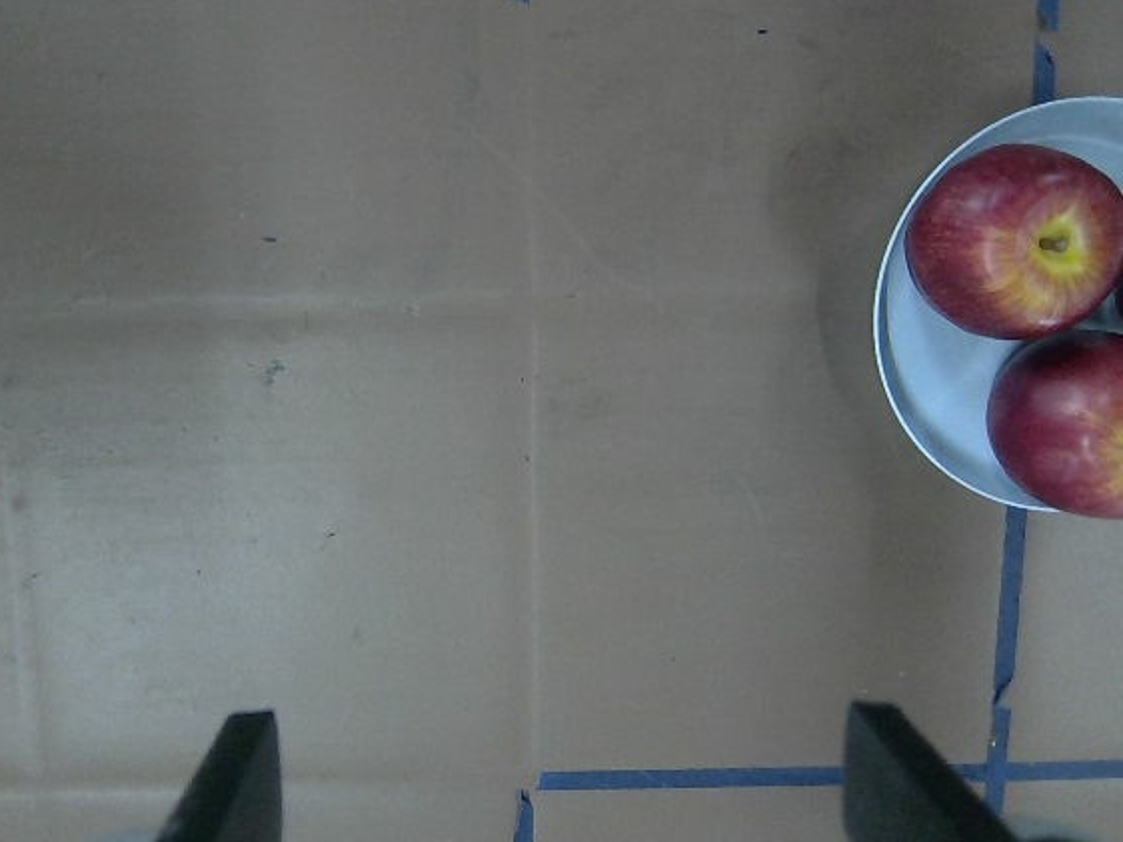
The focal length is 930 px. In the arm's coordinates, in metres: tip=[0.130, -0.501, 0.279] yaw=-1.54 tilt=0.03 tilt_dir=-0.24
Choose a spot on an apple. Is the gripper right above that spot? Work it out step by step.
Apple: at (1014, 239)
Where the gripper would land: (514, 472)
Offset right in the picture ≈ 0.191 m
Offset up in the picture ≈ 0.099 m
Picture right, in the arm's axes = (cos(yaw), sin(yaw)) = (cos(-1.54), sin(-1.54)) = (0.031, -1.000)
Picture up, in the arm's axes = (-sin(yaw), cos(yaw)) = (1.000, 0.031)
Move = offset right · picture right + offset up · picture up = 0.191 · (0.031, -1.000) + 0.099 · (1.000, 0.031) = (0.105, -0.188) m
Target = tip + move = (0.130, -0.501) + (0.105, -0.188) = (0.235, -0.689) m
Distance to move = √(0.105² + (-0.188)²) = 0.215 m
Lined up (within 0.02 m)? 0.215 ≥ 0.02, so no
